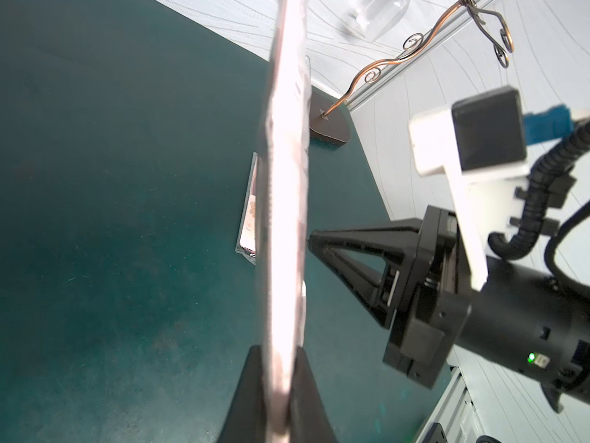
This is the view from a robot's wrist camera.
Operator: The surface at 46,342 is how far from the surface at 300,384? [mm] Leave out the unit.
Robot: 224
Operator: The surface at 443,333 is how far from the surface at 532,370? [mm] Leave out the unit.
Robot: 61
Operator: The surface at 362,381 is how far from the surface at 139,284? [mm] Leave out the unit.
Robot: 354
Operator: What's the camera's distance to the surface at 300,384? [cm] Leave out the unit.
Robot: 7.7
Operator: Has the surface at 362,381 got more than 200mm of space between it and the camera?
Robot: yes
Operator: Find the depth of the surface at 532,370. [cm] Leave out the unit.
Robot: 16.8
